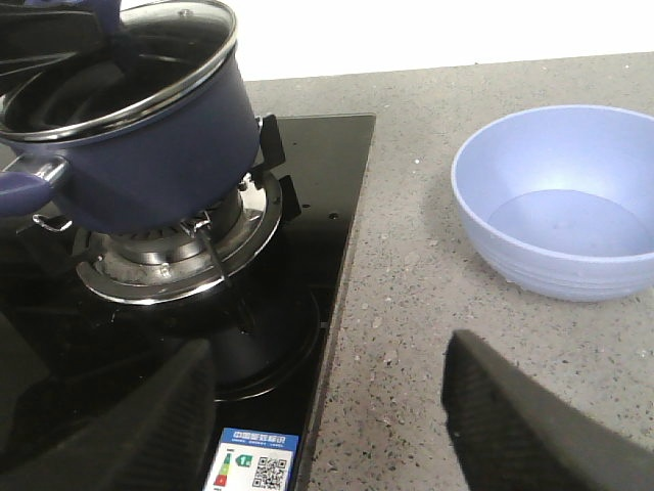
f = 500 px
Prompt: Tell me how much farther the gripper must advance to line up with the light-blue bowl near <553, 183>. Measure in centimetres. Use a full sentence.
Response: The remaining forward travel before the fingers are even with the light-blue bowl near <553, 183> is 27.2 centimetres.

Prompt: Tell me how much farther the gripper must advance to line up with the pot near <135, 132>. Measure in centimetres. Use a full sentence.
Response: The remaining forward travel before the fingers are even with the pot near <135, 132> is 19.3 centimetres.

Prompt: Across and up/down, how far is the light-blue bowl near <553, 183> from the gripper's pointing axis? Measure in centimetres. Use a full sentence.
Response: In the gripper frame, pointing the fingers straight at the light-blue bowl near <553, 183> calls for a shift of 17.3 centimetres right and 2.7 centimetres down.

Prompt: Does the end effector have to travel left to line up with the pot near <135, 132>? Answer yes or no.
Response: yes

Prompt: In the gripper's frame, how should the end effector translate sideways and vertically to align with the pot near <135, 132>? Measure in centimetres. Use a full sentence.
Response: To line the gripper up with the pot near <135, 132> in its own frame, it should move 11.0 centimetres left and 2.5 centimetres up.

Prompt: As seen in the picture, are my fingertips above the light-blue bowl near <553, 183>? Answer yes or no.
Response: No.

